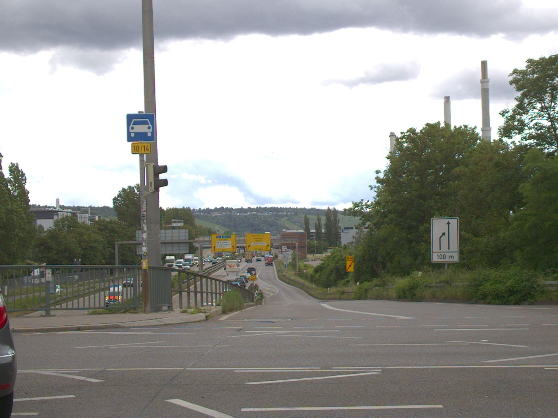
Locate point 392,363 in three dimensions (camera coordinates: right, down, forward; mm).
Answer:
(1181, 1603, 12442)

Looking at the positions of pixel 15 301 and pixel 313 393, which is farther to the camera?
pixel 313 393

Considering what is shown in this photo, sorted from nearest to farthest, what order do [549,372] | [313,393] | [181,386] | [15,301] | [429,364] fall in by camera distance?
[15,301] → [313,393] → [181,386] → [549,372] → [429,364]

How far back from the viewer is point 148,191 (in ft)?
81.4

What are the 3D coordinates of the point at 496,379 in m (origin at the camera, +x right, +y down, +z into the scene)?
(1.96, 1.53, 10.78)

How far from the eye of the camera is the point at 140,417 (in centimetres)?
873

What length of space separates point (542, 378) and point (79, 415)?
4314 mm

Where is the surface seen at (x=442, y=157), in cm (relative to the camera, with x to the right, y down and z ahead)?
(1091, -339, 7969)

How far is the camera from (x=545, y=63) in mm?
57109

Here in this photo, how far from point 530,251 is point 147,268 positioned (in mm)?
34863

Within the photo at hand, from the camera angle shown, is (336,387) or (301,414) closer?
(301,414)

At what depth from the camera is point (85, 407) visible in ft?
30.6

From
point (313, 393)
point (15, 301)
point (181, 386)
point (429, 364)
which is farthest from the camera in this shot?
point (429, 364)

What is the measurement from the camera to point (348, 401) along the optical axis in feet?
30.9

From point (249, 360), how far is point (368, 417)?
4.68 m

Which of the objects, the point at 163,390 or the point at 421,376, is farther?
the point at 421,376

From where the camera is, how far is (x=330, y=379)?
1113cm

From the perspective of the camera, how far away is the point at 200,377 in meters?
11.3

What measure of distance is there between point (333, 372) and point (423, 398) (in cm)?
227

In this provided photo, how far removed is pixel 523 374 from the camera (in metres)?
11.3

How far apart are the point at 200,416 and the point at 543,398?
109 inches

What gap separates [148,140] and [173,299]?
3785 millimetres

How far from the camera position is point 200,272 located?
3238cm
